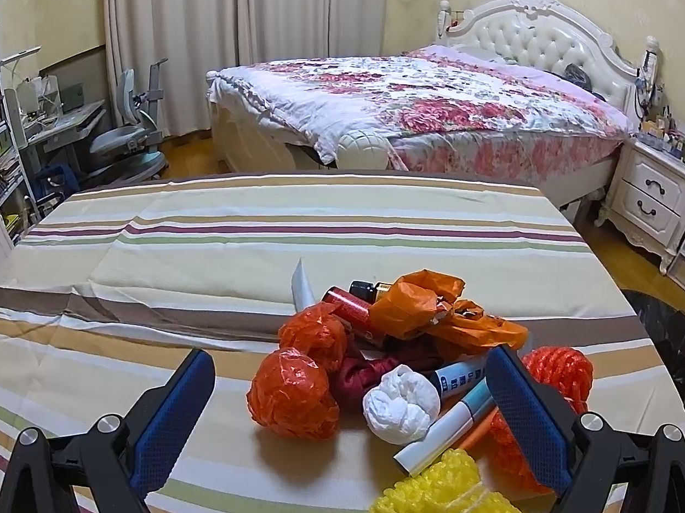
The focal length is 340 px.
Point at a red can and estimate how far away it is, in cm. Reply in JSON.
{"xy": [352, 310], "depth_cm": 22.3}
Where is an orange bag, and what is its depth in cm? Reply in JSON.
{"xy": [291, 401], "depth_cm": 14.3}
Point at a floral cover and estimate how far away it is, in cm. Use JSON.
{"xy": [449, 111], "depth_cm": 73.8}
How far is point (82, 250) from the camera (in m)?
0.310
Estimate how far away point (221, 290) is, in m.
0.267
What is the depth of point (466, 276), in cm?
28.3
